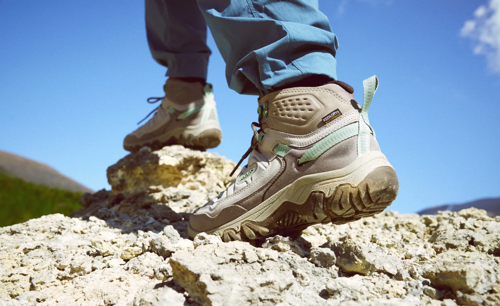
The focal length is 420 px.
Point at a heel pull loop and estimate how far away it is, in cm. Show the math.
Position in the image: (363, 115)
Endpoints: (360, 155), (371, 76)
Size in the image = sqrt((371 - 360)^2 + (155 - 76)^2) = 80 px
Actual size: about 10.0 cm
Depth = focal length * actual size / size in the image = 420 * 10.0 / 80 = 52.5 cm
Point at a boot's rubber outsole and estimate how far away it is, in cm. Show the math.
Position in the image: (320, 207)
Endpoints: (191, 236), (398, 185)
Size in the image = sqrt((398 - 191)^2 + (236 - 185)^2) = 213 px
Actual size: about 26.3 cm
Depth = focal length * actual size / size in the image = 420 * 26.3 / 213 = 51.9 cm
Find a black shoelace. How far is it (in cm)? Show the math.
Position in the image: (251, 144)
Endpoints: (232, 175), (260, 116)
Size in the image = sqrt((260 - 232)^2 + (175 - 116)^2) = 65 px
Actual size: about 9.2 cm
Depth = focal length * actual size / size in the image = 420 * 9.2 / 65 = 59.4 cm
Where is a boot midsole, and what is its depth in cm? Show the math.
Position in the image: (308, 187)
Endpoints: (189, 235), (384, 157)
Size in the image = sqrt((384 - 189)^2 + (235 - 157)^2) = 210 px
Actual size: about 25.8 cm
Depth = focal length * actual size / size in the image = 420 * 25.8 / 210 = 51.6 cm
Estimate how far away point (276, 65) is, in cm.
52.6
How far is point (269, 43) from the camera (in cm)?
53.6
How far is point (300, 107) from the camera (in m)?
0.523
